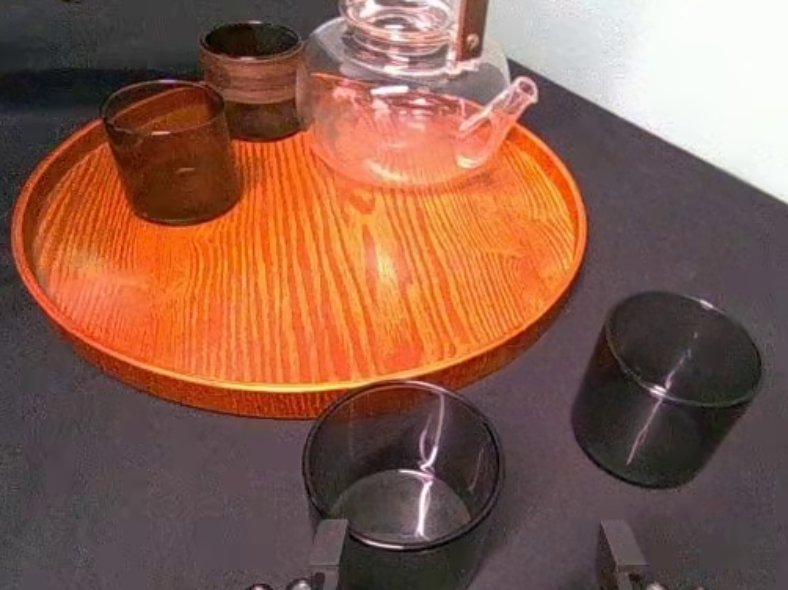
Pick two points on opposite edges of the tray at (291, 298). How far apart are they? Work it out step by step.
Physical span ≈ 28.6 cm
Edge pixels: (17, 267), (577, 274)
Span in the image = √((577 − 17)² + (274 − 267)²) = 560 px
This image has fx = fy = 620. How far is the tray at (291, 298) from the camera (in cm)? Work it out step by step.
Distance from the camera = focal length × physical span / span in the image = 620 × 28.6 / 560 = 31.7 cm
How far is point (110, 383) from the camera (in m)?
0.28
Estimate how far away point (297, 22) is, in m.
0.61
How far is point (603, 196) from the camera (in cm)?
42.8
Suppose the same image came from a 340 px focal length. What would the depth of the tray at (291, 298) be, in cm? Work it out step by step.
Distance from the camera = focal length × physical span / span in the image = 340 × 28.6 / 560 = 17.4 cm
